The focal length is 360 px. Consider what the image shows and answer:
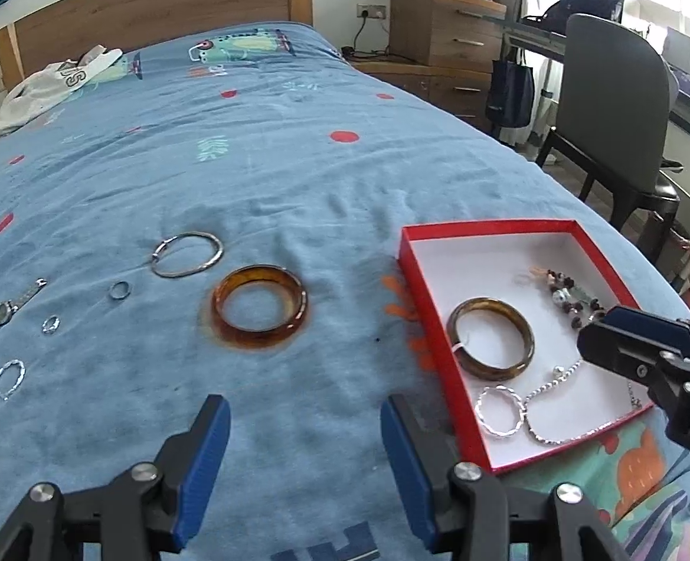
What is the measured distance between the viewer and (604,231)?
40.2 cm

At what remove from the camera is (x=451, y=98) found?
1.659 metres

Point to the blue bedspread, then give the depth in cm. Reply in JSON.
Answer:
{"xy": [252, 175], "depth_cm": 42.8}

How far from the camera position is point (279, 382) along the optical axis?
230 millimetres

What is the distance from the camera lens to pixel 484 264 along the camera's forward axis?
32.7 centimetres

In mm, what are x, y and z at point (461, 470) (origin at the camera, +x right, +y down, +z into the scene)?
(29, 45, 76)

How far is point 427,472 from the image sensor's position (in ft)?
0.252

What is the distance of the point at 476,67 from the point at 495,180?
1.574 m

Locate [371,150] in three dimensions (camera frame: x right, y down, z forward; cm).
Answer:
(4.0, -18.4, 49.2)

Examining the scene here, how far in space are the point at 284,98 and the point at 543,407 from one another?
722 millimetres

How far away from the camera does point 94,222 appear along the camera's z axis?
346 millimetres

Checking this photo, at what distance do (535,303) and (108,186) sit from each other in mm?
527

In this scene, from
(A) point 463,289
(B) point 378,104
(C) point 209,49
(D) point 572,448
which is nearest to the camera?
(D) point 572,448

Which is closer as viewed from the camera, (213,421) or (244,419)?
(213,421)

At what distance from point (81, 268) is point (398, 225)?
12.83 inches

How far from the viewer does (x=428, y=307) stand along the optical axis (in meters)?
0.258

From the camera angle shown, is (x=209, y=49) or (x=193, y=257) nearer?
(x=193, y=257)

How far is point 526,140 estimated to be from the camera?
1.744 metres
